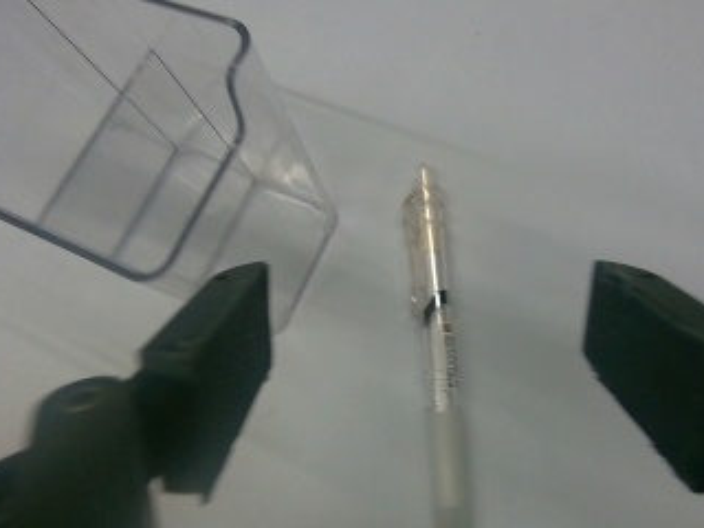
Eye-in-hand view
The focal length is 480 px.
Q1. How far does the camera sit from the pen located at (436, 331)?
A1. 7.0 inches

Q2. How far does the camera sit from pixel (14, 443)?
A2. 7.9 inches

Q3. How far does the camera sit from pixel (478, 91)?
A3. 8.1 inches

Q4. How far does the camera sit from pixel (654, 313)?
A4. 2.9 inches

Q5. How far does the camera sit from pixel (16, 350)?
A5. 8.4 inches

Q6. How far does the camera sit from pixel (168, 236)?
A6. 8.4 inches

